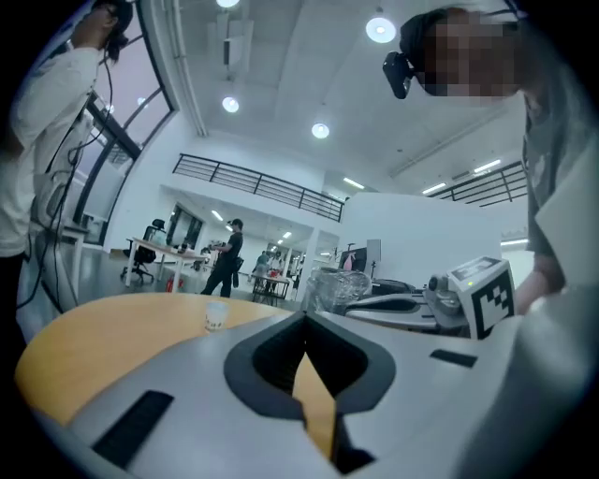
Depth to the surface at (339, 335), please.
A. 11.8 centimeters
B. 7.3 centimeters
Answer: B
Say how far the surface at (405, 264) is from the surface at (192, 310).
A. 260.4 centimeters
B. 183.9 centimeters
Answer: A
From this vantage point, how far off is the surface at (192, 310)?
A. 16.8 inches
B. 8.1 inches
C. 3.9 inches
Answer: A
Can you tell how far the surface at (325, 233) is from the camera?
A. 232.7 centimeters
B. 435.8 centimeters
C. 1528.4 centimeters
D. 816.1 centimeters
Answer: B
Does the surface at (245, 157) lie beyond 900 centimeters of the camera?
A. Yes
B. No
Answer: B
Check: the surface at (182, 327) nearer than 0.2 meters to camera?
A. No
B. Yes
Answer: A
